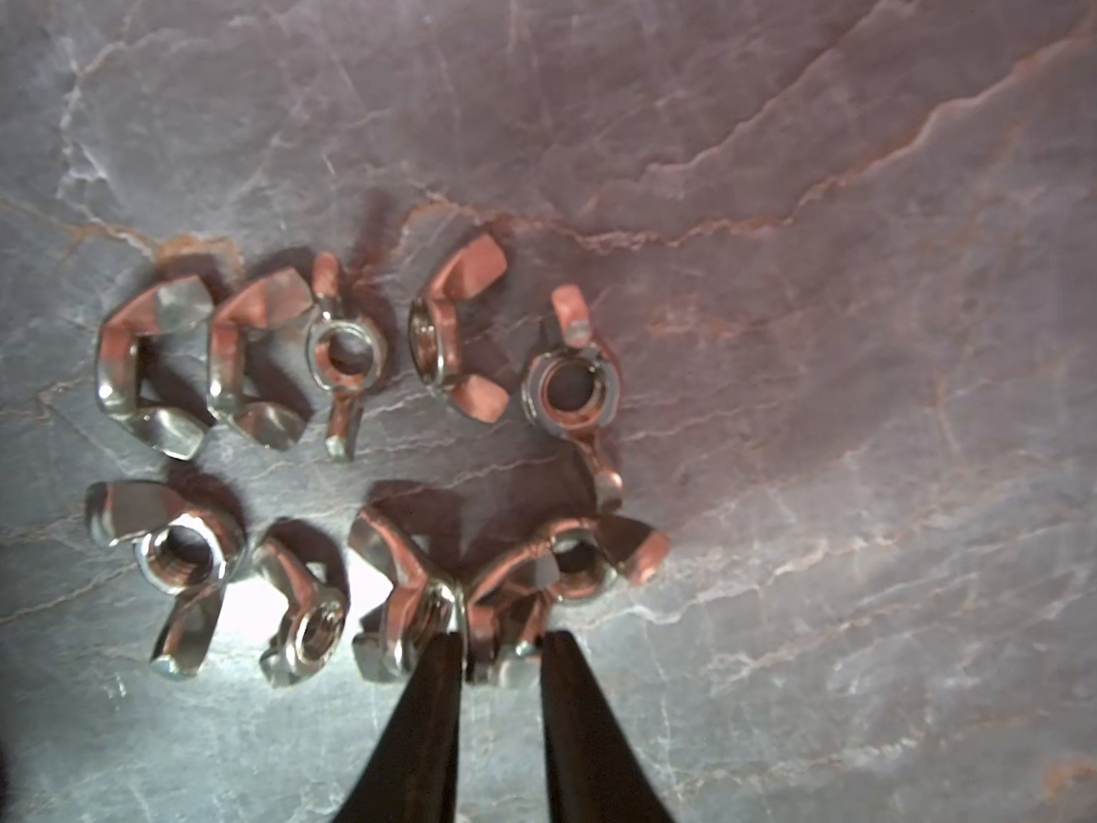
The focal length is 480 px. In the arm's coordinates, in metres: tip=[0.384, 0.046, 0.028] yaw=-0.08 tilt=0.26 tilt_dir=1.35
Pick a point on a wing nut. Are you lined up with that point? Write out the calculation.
Wing nut: at (559, 562)
Spot straight below the gripper: (496, 630)
Gap right in the picture ≈ 0.015 m
Gap up in the picture ≈ 0.012 m
Picture right, in the arm's axes = (cos(yaw), sin(yaw)) = (cos(-0.08), sin(-0.08)) = (0.997, -0.080)
Picture up, in the arm's axes = (-sin(yaw), cos(yaw)) = (0.080, 0.997)
Move = gap right · picture right + gap up · picture up = 0.015 · (0.997, -0.080) + 0.012 · (0.080, 0.997) = (0.016, 0.011) m
New position = tip + move = (0.384, 0.046) + (0.016, 0.011) = (0.400, 0.057) m
Length of the move = √(0.016² + 0.011²) = 0.019 m
Lined up (within 0.02 m)? 0.019 < 0.02, so yes
